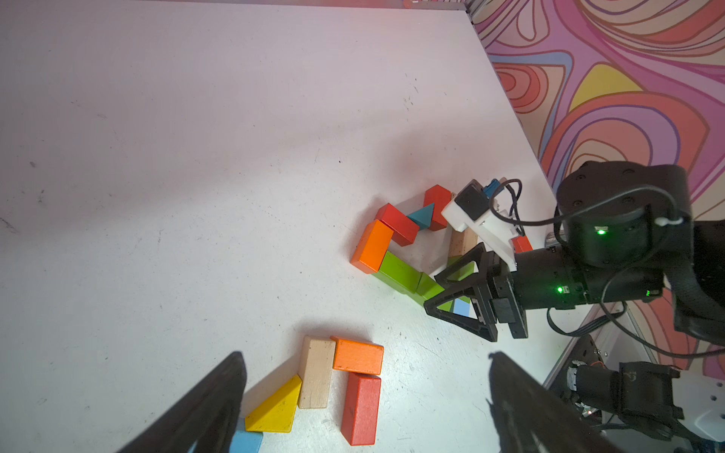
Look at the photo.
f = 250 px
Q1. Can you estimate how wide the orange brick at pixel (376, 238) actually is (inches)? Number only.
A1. 1.4

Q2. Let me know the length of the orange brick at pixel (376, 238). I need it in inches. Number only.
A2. 2.5

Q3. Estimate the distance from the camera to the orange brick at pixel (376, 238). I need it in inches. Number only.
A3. 13.0

